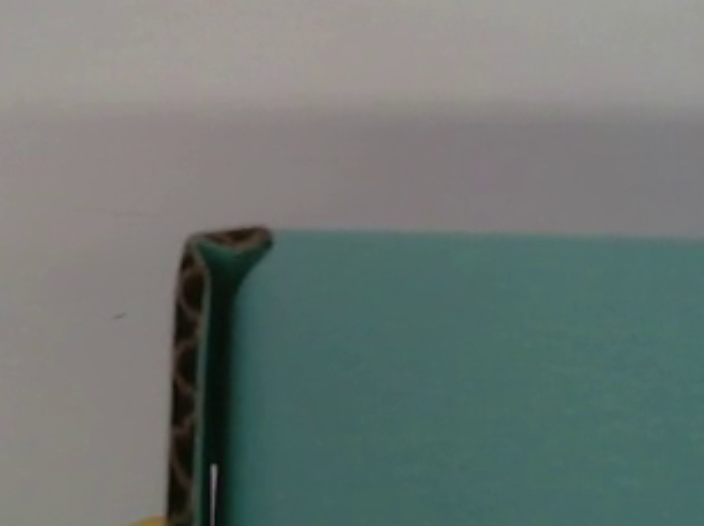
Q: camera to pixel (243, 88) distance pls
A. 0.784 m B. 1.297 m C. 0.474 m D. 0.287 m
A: D
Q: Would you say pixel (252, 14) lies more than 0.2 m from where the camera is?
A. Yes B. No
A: A
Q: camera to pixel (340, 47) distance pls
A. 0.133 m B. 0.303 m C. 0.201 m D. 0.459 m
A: B
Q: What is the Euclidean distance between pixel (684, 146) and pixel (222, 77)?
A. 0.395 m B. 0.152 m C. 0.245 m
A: B
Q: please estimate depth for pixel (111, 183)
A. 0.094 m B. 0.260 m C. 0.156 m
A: B
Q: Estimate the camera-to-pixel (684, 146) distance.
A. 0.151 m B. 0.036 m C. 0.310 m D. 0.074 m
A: C
